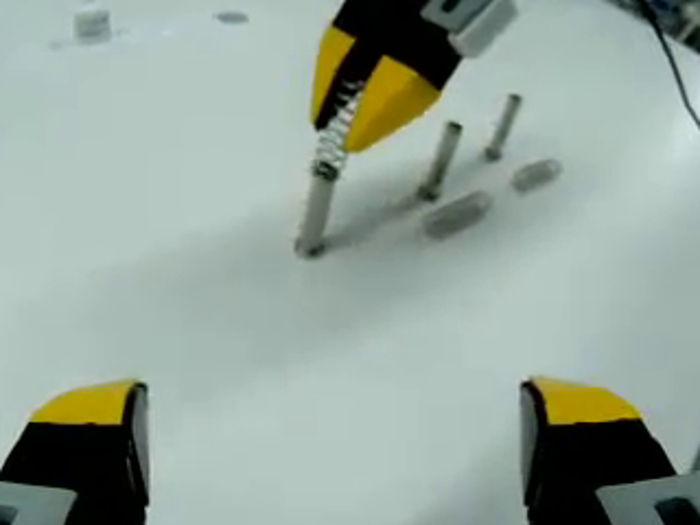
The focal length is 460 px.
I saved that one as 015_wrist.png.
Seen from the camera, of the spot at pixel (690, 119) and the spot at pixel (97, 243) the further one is the spot at pixel (690, 119).
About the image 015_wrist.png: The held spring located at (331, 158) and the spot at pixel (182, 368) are 4.8 inches apart.
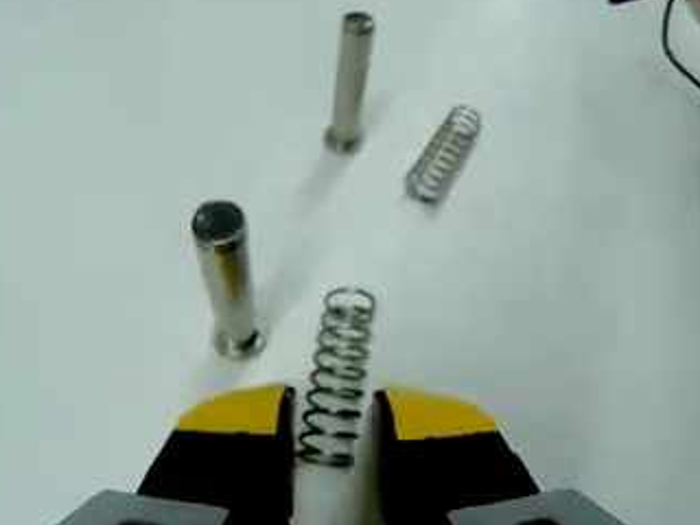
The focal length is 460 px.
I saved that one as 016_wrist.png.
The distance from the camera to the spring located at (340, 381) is 5.3 inches.
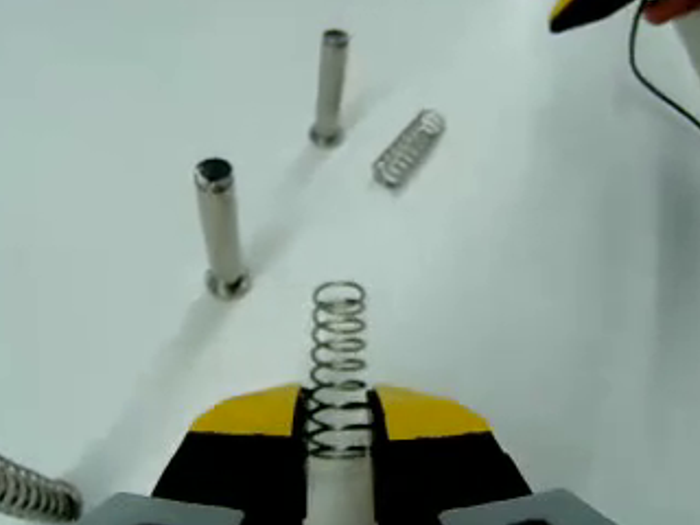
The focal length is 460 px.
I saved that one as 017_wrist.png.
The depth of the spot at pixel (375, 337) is 6.6 inches.
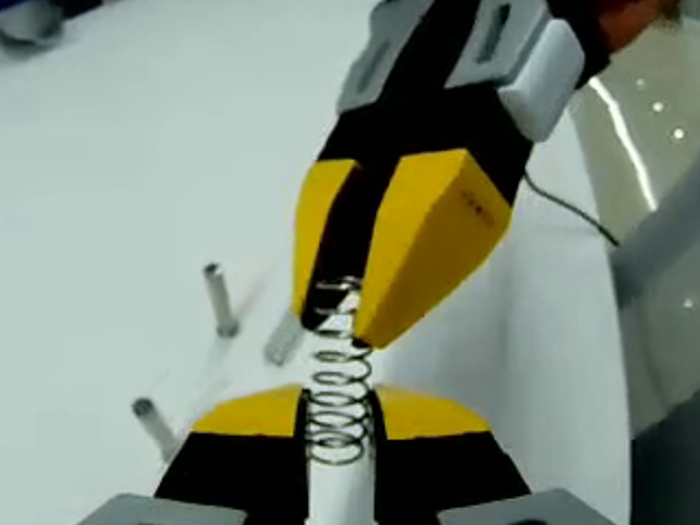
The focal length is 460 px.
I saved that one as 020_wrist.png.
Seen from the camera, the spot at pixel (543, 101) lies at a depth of 4.2 inches.
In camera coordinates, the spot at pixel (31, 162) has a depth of 17.4 inches.
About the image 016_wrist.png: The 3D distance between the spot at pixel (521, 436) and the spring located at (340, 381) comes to 2.3 inches.
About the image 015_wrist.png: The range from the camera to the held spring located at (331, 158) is 8.5 inches.
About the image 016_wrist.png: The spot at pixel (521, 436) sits 5.1 inches from the camera.
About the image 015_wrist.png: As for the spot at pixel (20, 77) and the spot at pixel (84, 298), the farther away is the spot at pixel (20, 77).
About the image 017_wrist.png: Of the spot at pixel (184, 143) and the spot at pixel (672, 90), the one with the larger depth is the spot at pixel (672, 90).
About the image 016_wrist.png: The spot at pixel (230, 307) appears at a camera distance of 4.4 inches.
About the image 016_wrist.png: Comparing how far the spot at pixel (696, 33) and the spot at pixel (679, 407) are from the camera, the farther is the spot at pixel (696, 33).
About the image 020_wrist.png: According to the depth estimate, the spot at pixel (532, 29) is 4.0 inches from the camera.
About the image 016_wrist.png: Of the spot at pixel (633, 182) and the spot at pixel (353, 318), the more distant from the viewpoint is the spot at pixel (633, 182).
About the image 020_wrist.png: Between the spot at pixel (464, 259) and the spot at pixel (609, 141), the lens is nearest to the spot at pixel (464, 259).
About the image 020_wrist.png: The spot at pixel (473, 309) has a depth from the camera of 12.6 inches.
